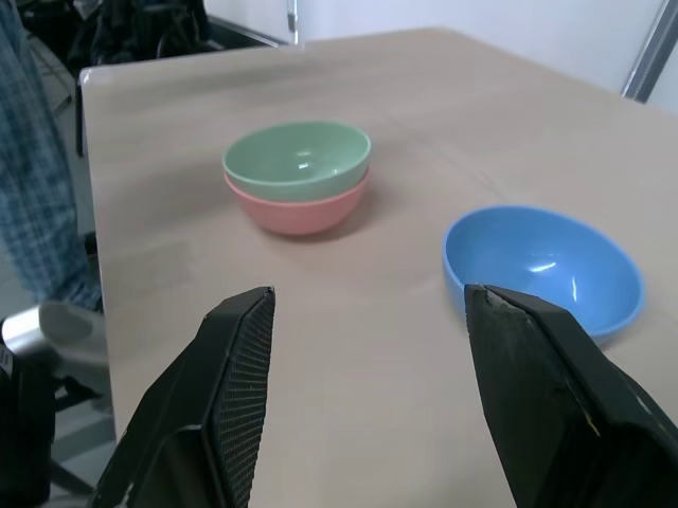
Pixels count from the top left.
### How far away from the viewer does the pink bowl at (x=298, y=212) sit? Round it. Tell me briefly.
The pink bowl at (x=298, y=212) is at a depth of 33cm.

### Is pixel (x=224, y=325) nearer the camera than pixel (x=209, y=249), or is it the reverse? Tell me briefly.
Weighing pixel (x=224, y=325) against pixel (x=209, y=249) for camera distance, the nearer is pixel (x=224, y=325).

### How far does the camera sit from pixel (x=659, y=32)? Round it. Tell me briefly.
Looking through the camera, pixel (x=659, y=32) is about 72cm away.

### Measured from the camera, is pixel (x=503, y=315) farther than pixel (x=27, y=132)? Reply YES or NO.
NO

